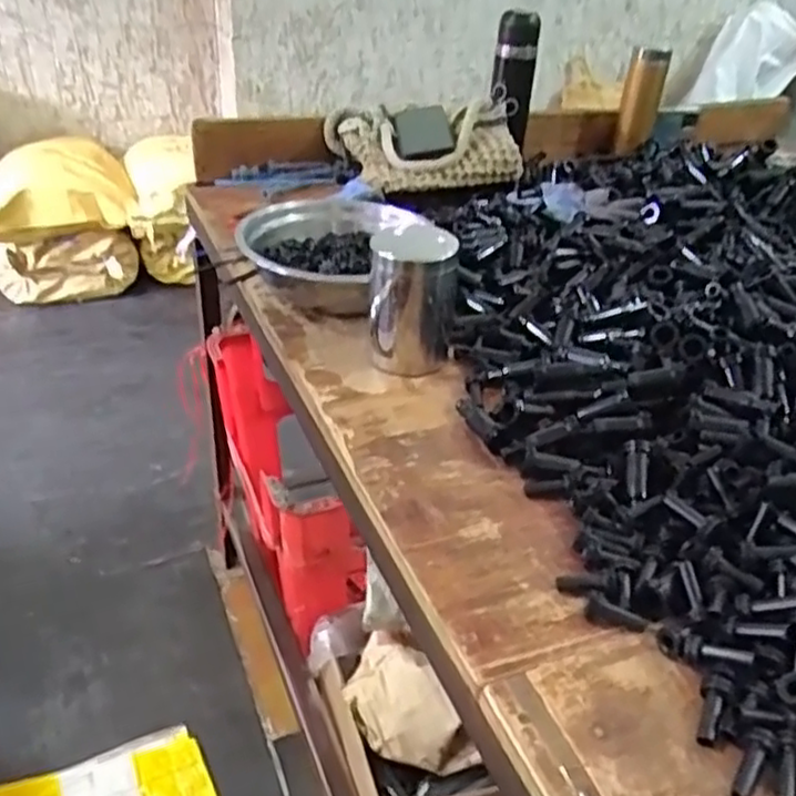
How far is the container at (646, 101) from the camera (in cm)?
128.2
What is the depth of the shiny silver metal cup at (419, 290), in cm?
70.2
